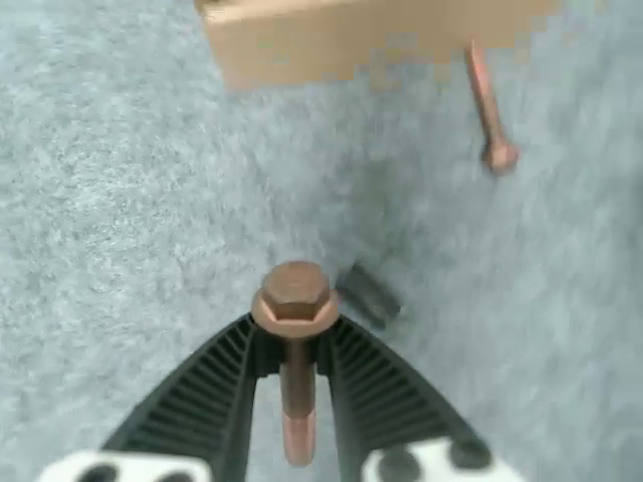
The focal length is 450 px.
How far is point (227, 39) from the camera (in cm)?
21.6
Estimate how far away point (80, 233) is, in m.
0.252
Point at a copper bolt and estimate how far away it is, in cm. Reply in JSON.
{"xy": [500, 155], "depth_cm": 24.8}
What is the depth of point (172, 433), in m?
0.084
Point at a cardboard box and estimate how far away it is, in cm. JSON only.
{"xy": [266, 42], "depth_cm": 22.4}
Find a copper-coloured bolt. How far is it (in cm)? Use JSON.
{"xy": [295, 308], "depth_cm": 11.1}
